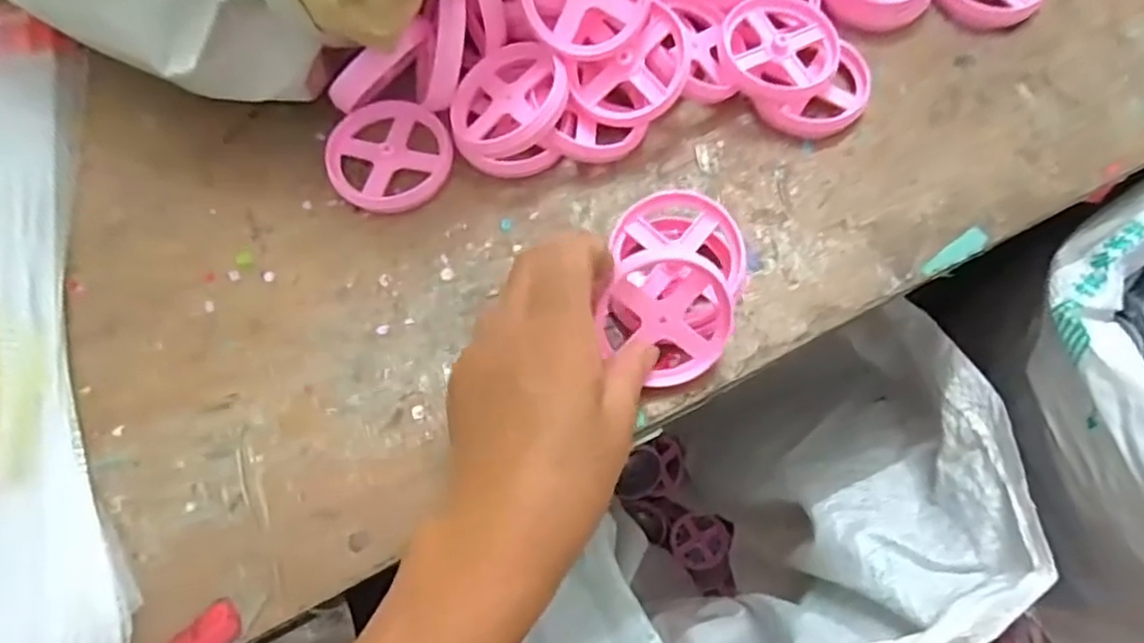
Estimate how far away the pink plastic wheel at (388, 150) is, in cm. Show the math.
Edge pixels: (323, 155), (454, 155)
Actual span ≈ 6.9 cm
Apparent span = 454 − 323 = 131 px
Focal length ≈ 670 px
Depth = focal length × actual span / apparent span = 670 × 6.9 / 131 = 35.3 cm
